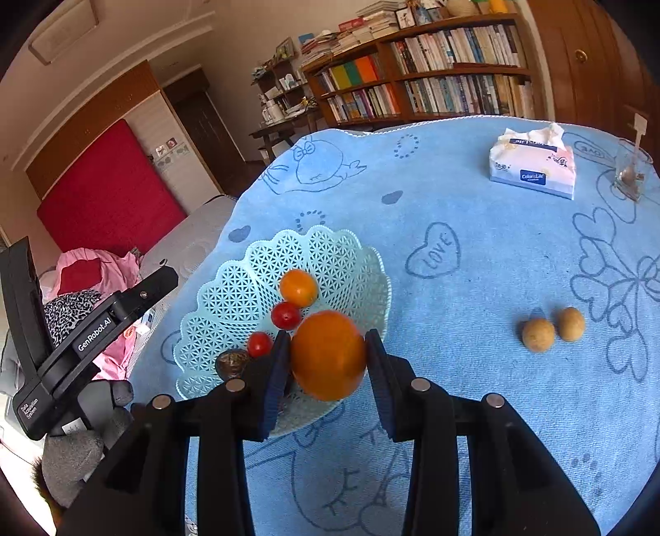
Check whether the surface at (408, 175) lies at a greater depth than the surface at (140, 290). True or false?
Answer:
true
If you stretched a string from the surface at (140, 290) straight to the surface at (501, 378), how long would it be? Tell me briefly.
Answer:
Best guess: 25.6 cm.
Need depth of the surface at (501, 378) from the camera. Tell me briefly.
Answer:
Close to 14.2 cm.
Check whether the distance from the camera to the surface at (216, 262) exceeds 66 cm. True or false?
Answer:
false
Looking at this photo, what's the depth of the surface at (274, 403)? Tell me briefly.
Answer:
It's roughly 8.2 cm from the lens.
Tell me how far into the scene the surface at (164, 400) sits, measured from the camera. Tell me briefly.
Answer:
Roughly 6.3 cm.
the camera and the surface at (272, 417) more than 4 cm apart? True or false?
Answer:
true
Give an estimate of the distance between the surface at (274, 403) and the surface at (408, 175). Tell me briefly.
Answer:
Around 37.4 cm.
